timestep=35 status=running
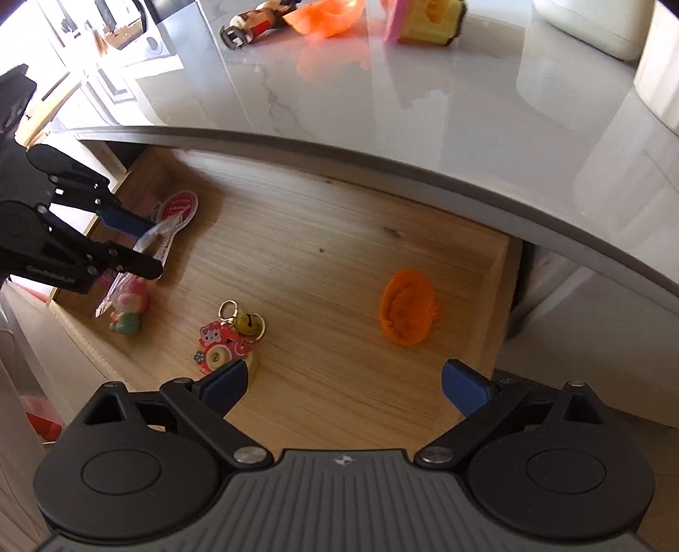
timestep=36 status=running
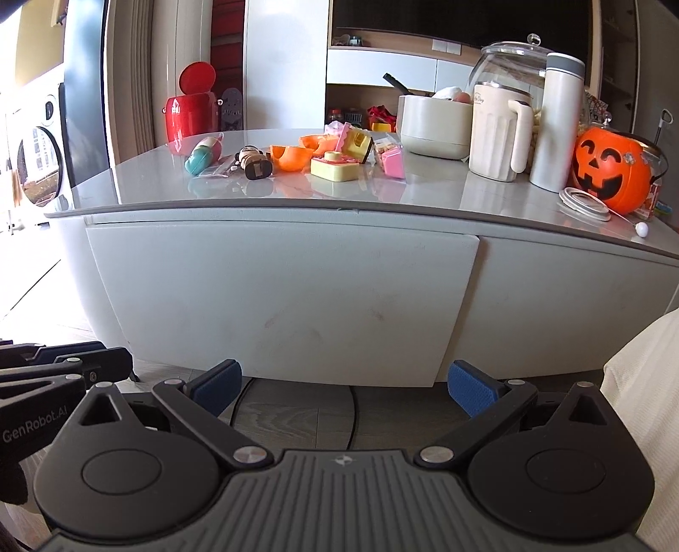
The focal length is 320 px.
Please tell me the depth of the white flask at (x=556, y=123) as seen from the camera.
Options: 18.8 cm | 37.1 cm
37.1 cm
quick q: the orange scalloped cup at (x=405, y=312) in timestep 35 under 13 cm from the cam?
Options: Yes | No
No
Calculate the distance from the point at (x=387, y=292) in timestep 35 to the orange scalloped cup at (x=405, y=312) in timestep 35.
2.4 cm
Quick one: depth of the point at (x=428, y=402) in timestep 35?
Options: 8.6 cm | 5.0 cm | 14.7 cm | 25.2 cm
25.2 cm
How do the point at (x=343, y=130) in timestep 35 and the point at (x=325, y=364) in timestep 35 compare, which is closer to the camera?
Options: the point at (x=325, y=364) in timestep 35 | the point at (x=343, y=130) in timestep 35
the point at (x=343, y=130) in timestep 35
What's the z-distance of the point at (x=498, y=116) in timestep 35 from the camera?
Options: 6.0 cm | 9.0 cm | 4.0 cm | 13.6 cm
13.6 cm
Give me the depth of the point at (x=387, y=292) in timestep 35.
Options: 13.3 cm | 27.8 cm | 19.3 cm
27.8 cm
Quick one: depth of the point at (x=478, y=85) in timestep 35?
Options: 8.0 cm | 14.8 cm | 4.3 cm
14.8 cm
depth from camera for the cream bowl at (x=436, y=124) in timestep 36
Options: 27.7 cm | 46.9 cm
46.9 cm
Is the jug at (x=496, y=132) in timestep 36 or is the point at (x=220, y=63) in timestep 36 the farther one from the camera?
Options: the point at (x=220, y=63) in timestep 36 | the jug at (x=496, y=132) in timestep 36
the point at (x=220, y=63) in timestep 36
